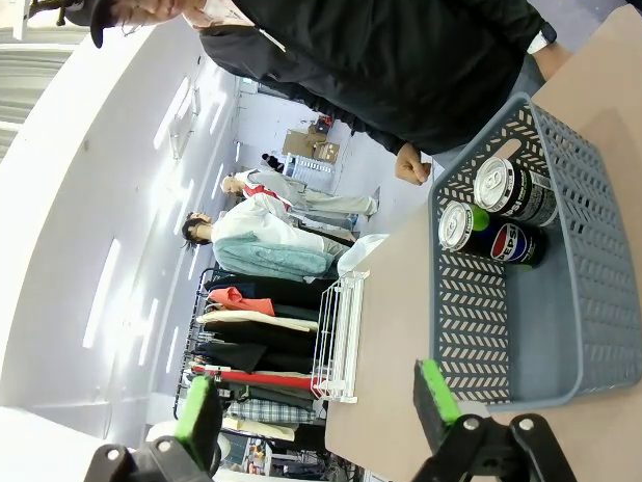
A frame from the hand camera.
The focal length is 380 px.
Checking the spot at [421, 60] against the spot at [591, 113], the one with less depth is the spot at [591, 113].
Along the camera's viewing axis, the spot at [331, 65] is 66cm out.
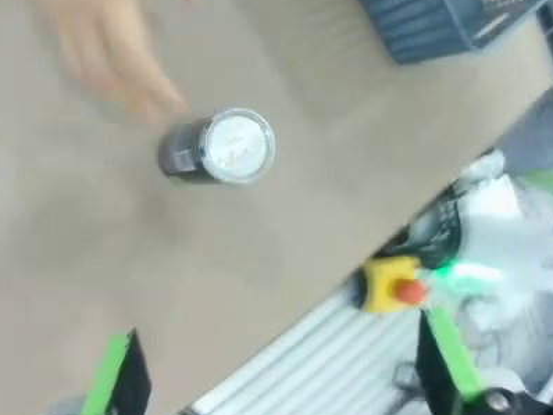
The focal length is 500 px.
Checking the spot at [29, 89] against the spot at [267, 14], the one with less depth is the spot at [29, 89].
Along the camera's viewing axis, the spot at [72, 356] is 43cm out.
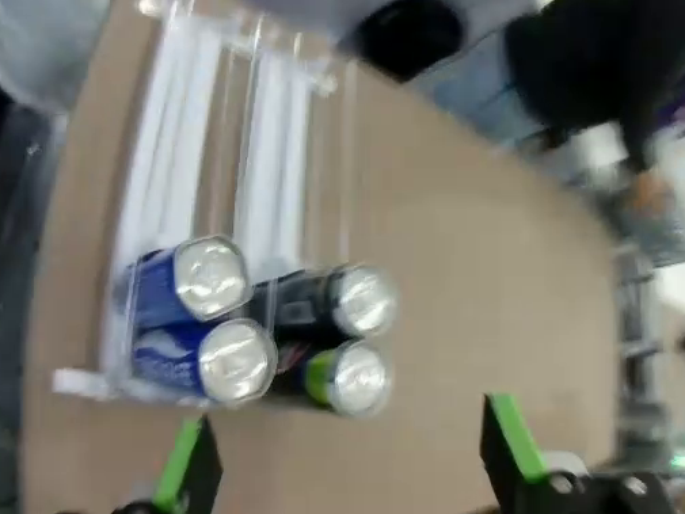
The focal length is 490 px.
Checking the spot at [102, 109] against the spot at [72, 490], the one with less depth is the spot at [72, 490].
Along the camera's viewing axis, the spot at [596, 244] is 108cm out.
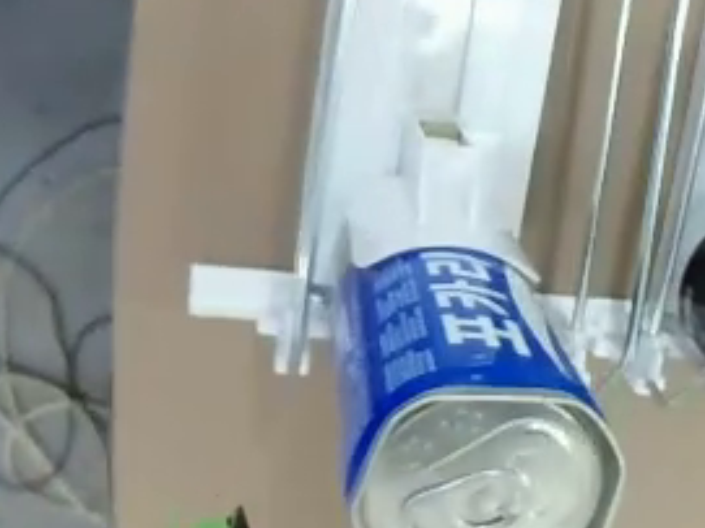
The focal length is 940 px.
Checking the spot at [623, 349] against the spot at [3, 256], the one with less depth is the spot at [623, 349].
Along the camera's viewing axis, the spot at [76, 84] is 121cm out.
